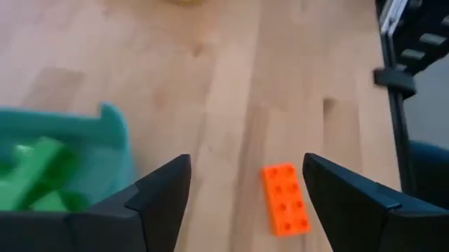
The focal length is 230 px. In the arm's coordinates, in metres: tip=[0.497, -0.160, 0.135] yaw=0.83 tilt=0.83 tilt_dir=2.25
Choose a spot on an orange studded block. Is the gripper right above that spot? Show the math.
Orange studded block: pixel (279, 174)
Spot straight below the gripper: (216, 206)
Gap right in the picture ≈ 0.061 m
Gap up in the picture ≈ 0.029 m
Picture right, in the arm's axes = (cos(yaw), sin(yaw)) = (cos(0.83), sin(0.83)) = (0.675, 0.738)
Picture up, in the arm's axes = (-sin(yaw), cos(yaw)) = (-0.738, 0.675)
Move = gap right × picture right + gap up × picture up = 0.061 × (0.675, 0.738) + 0.029 × (-0.738, 0.675) = (0.020, 0.065) m
New position = tip + move = (0.497, -0.160) + (0.020, 0.065) = (0.517, -0.095) m
Distance to move = √(0.020² + 0.065²) = 0.068 m
Lined up (within 0.02 m)? 0.068 ≥ 0.02, so no
